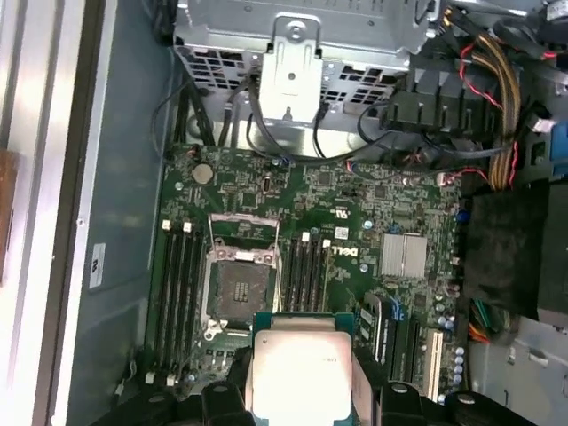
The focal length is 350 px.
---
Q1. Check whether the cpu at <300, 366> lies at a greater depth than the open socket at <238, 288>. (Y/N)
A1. N

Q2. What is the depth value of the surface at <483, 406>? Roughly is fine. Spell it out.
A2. Four inches

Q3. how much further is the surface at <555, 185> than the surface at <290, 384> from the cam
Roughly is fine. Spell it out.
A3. Four inches

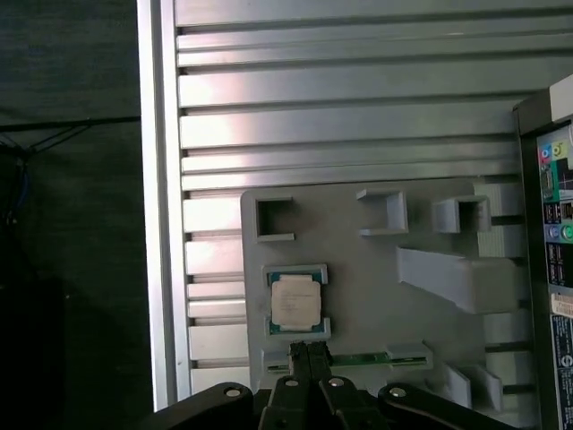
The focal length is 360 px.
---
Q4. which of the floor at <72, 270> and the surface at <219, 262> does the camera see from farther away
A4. The floor at <72, 270>

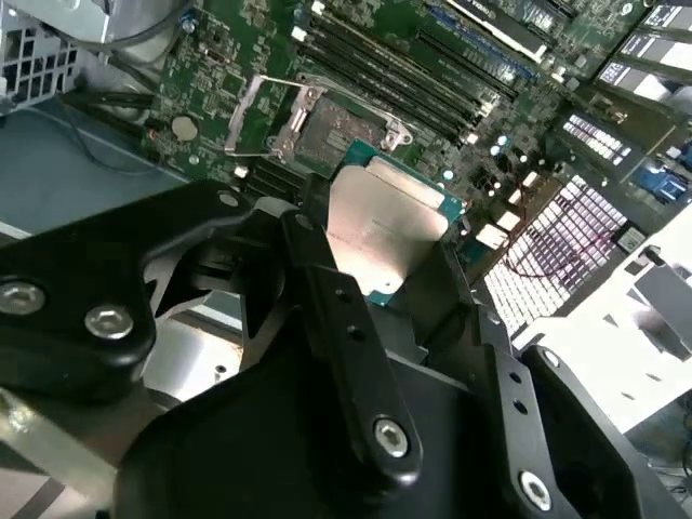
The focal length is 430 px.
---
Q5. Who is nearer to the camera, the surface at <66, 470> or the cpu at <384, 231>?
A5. The surface at <66, 470>

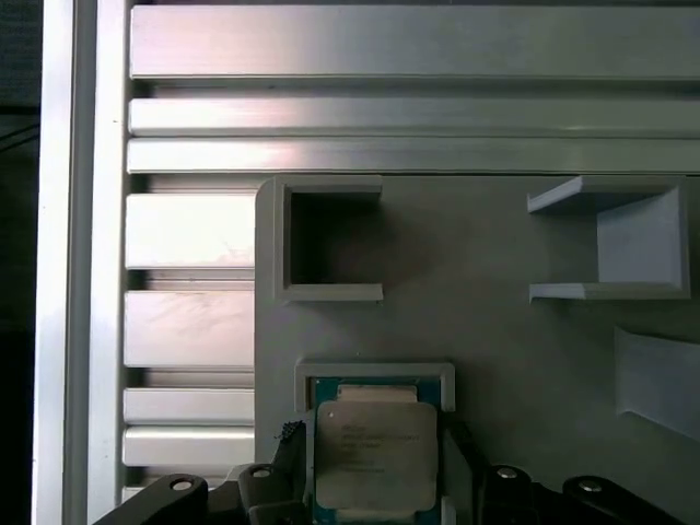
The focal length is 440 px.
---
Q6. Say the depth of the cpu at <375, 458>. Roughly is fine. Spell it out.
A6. Six inches

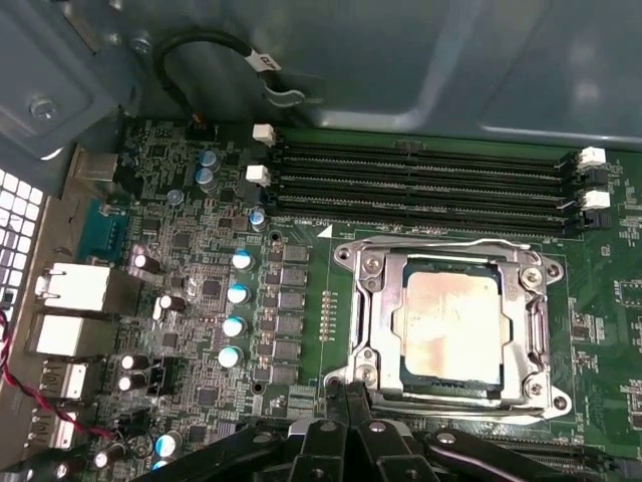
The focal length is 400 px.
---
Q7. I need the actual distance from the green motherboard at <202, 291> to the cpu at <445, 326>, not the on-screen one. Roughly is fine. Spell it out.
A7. Four inches

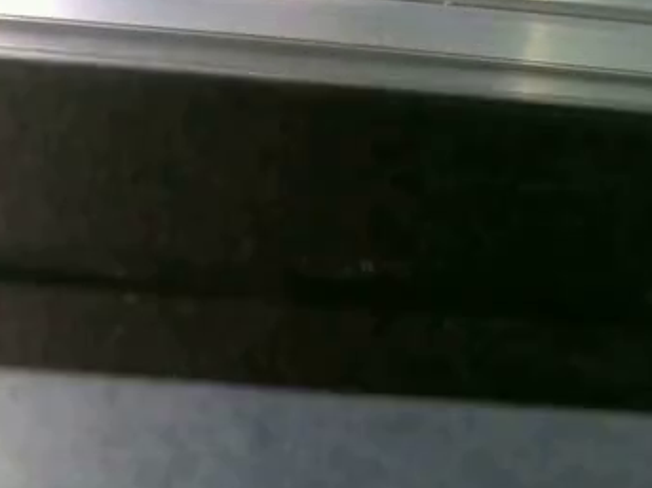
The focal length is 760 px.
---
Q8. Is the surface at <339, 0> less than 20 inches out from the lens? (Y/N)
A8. Y

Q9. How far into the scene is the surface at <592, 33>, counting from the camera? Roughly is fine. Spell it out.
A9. Eight inches

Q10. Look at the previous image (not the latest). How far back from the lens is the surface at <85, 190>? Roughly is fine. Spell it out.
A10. Seven inches

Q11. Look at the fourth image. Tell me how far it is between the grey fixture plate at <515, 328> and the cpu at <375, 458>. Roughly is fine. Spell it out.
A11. Three inches

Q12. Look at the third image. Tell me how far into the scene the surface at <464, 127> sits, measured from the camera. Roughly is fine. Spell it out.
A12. Thirteen inches

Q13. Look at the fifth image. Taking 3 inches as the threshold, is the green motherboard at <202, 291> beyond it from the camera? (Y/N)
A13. Y

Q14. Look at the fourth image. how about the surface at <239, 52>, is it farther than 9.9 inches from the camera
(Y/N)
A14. N

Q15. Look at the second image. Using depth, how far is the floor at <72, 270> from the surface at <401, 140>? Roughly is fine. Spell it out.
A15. Forty-seven inches

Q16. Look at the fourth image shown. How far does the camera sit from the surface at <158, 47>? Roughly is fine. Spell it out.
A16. Seven inches

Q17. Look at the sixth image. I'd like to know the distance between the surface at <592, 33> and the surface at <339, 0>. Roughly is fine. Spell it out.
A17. Three inches

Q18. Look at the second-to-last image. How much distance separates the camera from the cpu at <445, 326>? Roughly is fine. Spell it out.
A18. Six inches

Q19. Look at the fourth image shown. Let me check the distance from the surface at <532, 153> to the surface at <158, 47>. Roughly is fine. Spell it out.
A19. Six inches

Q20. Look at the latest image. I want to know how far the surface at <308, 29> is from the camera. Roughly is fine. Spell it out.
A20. Eight inches

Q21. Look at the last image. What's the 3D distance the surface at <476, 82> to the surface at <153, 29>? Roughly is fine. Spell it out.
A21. Three inches

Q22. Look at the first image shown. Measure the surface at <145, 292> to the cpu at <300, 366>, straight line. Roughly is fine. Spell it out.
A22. Nine inches

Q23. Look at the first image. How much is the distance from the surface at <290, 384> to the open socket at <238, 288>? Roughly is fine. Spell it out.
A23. Eight inches

